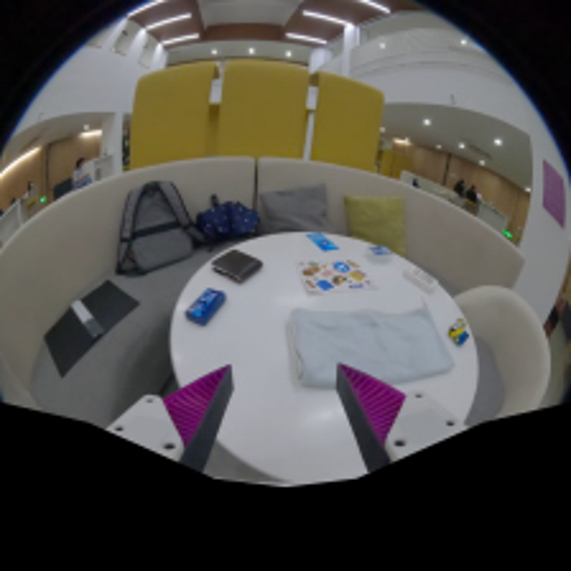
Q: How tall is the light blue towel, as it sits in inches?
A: 1.2 inches.
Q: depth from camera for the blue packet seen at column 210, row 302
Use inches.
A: 18.4 inches.
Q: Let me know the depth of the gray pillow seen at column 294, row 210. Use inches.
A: 48.7 inches.
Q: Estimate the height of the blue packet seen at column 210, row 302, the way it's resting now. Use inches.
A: 0.9 inches.
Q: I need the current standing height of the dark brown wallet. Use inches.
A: 1.1 inches.
